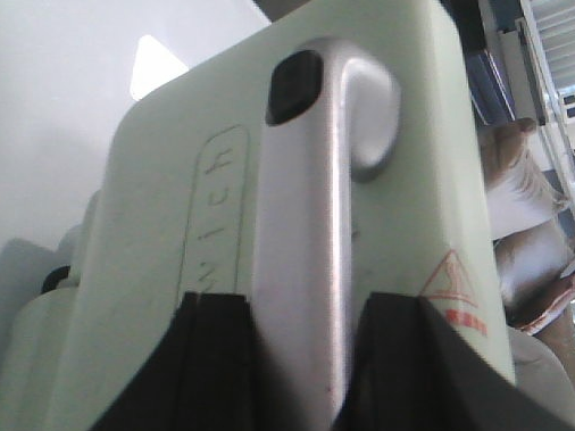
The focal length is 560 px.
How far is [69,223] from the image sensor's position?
0.34 m

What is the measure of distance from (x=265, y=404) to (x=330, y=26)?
11.6cm

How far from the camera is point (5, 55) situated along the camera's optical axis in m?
0.33

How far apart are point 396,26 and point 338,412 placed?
11.0 cm

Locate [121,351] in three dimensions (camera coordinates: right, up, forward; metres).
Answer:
(-0.050, -0.041, 0.173)

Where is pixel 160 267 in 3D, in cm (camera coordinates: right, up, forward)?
(-3.9, -1.6, 17.4)

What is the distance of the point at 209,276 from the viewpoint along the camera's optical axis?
0.16m

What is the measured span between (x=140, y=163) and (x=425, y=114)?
0.11 metres

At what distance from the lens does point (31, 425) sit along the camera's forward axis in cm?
23.9

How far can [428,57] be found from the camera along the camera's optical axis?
0.15 m

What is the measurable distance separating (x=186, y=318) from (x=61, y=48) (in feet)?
1.04

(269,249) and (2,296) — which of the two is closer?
(269,249)

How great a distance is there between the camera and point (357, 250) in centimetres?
13.5

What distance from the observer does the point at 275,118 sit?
0.12m

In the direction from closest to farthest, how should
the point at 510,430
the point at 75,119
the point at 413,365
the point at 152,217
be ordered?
the point at 510,430 < the point at 413,365 < the point at 152,217 < the point at 75,119

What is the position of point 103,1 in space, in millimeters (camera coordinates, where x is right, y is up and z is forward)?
(-133, 155, 409)

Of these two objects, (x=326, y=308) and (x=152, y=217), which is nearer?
(x=326, y=308)

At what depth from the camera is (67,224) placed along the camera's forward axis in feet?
1.11

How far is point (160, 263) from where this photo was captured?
0.17 m

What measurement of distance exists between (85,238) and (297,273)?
182 millimetres

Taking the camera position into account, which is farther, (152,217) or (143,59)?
(143,59)

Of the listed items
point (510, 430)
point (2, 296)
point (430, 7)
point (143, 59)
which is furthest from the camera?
point (143, 59)

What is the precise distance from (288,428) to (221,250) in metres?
0.07
